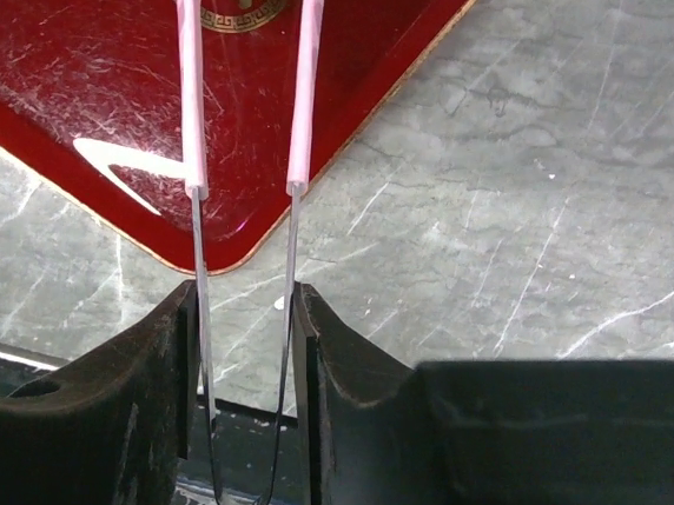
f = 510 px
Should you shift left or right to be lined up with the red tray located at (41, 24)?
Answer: Left
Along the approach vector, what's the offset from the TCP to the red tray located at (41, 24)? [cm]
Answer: 12.1 centimetres
